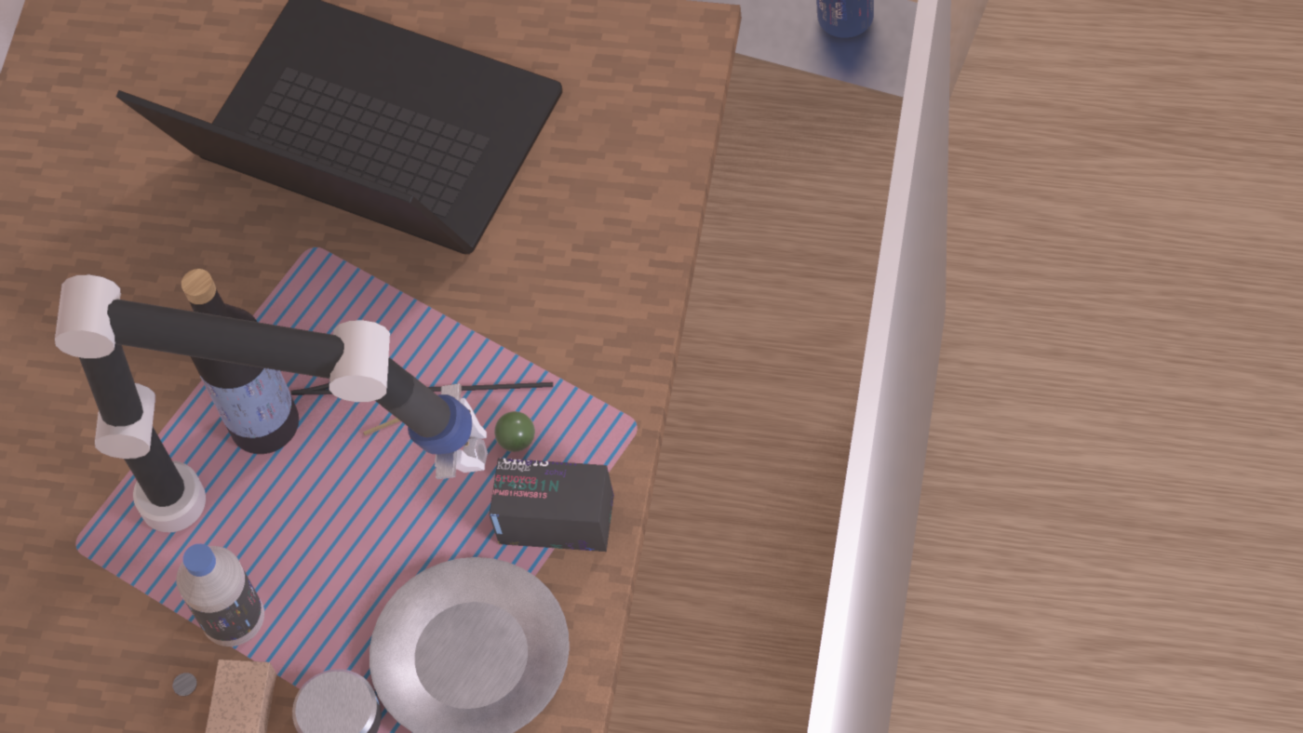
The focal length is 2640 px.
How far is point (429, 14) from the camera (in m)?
3.059
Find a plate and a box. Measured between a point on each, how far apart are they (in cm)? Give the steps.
Plate: at (469, 648), depth ~ 267.4 cm
Box: at (552, 504), depth ~ 266.4 cm
Gap across the image ~ 16.9 cm
Depth gap = 267.4 - 266.4 = 1.0 cm
Total distance = sqrt(gap across the image**2 + depth gap**2) = sqrt(16.9**2 + 1.0**2) = 16.9 cm
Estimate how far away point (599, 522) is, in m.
2.656
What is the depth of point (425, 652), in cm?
267.6
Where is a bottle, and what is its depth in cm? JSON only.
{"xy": [242, 389], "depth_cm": 267.8}
